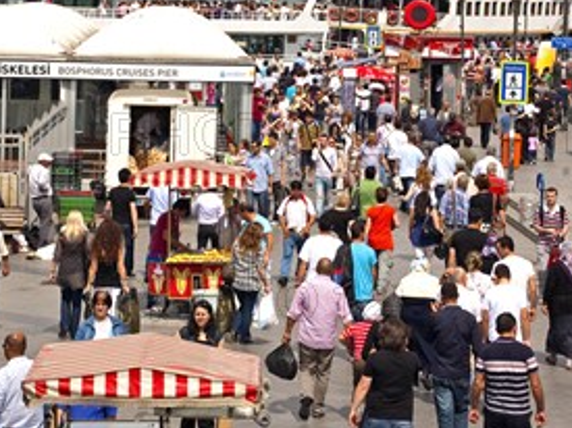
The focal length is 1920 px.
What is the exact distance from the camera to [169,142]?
31.5 m

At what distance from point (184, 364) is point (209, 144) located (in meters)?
20.6

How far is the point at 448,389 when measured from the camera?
46.7ft

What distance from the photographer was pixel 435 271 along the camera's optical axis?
2458 centimetres

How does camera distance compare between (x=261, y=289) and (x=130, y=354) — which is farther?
(x=261, y=289)

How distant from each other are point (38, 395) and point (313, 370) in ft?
18.9

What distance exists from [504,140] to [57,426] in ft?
83.5

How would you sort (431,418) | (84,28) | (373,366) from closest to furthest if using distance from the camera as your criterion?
(373,366) < (431,418) < (84,28)

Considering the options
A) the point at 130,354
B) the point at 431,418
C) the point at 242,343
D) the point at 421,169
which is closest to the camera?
the point at 130,354

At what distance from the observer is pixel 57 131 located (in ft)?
104

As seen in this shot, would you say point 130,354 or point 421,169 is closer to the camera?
point 130,354

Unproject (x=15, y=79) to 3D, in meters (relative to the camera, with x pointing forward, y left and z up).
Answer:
(32.36, 4.55, 2.26)

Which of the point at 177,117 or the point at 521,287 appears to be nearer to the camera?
the point at 521,287

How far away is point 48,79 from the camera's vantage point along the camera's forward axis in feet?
107

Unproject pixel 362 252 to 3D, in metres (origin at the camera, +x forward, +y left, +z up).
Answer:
(18.84, -0.76, -0.38)

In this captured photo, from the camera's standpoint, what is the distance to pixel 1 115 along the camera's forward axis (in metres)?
32.2

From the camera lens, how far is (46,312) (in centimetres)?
2178

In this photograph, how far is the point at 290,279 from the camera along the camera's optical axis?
23.7 m

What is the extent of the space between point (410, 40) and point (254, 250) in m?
38.4

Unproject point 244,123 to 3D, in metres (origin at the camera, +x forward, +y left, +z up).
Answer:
(33.90, 0.73, 1.60)

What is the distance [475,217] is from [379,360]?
8908 millimetres

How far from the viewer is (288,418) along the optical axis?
16.3 metres

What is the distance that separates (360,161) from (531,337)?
10.5 metres
